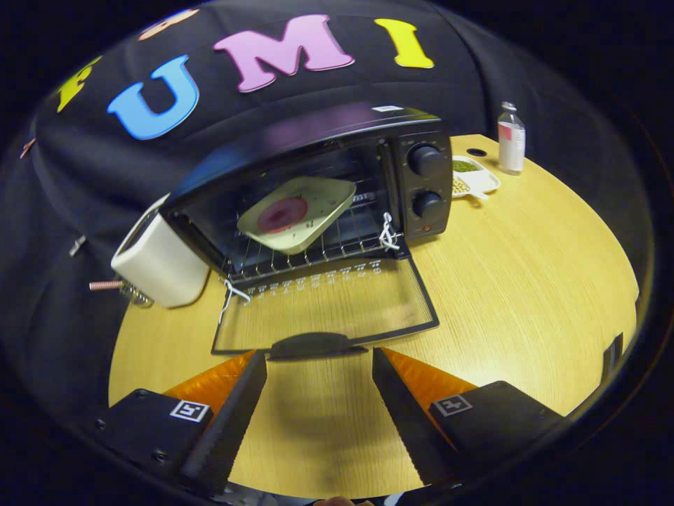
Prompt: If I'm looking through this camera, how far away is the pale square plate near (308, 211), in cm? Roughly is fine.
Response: 29 cm.

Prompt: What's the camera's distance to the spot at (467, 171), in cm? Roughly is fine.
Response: 39 cm.

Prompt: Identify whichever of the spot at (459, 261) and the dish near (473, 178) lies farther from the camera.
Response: The dish near (473, 178).

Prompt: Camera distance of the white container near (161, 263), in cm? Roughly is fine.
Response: 28 cm.

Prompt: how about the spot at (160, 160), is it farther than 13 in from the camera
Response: Yes.

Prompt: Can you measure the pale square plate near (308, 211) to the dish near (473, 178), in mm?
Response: 325 mm.

